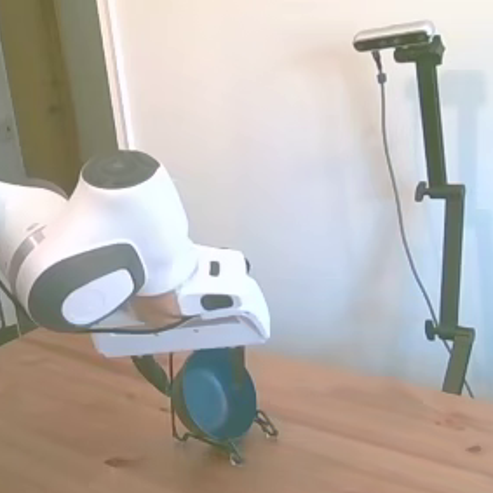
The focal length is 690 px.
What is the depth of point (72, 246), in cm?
60.7
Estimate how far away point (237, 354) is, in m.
0.779
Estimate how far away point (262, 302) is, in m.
0.734
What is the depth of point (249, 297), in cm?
71.5
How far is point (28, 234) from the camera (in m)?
0.640
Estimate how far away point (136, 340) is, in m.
0.764
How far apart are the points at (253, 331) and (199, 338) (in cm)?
6.0
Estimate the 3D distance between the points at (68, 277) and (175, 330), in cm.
18.8
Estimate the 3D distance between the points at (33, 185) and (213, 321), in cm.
23.8
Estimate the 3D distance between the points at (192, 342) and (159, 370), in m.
0.075
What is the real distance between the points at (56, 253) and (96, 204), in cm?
5.6
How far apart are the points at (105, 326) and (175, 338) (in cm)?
7.8
